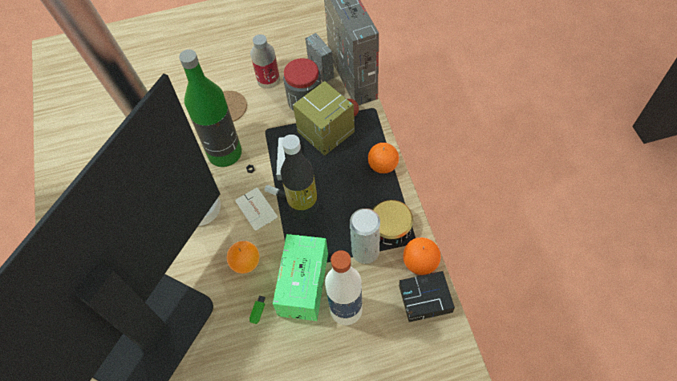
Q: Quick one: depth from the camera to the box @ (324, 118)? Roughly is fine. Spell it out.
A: one hundred twenty centimetres
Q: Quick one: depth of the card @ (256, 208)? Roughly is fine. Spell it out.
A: one hundred twenty-one centimetres
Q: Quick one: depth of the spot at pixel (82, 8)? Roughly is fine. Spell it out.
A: seventy-three centimetres
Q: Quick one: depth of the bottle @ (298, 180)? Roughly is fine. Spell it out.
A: one hundred seven centimetres
